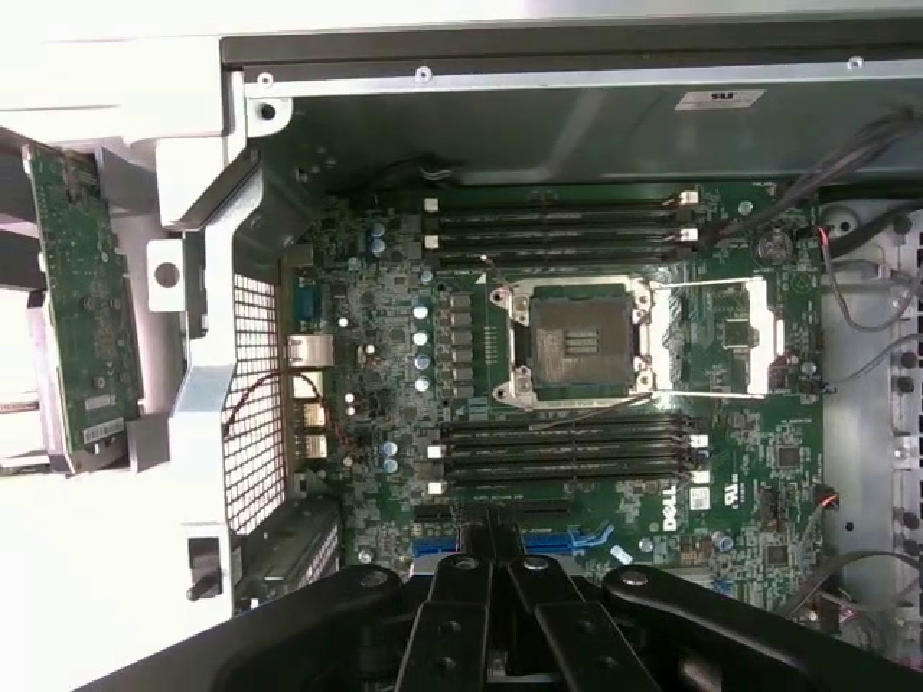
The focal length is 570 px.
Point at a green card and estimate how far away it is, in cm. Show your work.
Position in the image: (80, 319)
Opposite edges: (68, 153), (108, 439)
Span in pixels = √((108 − 68)² + (439 − 153)²) = 289 px
True span ≈ 14.7 cm
Distance from the camera = focal length × true span / span in pixels = 570 × 14.7 / 289 = 29.0 cm
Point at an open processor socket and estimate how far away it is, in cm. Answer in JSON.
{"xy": [573, 342], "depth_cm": 32.8}
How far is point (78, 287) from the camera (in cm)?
28.1
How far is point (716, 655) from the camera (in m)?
0.087
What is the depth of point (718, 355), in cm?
33.2
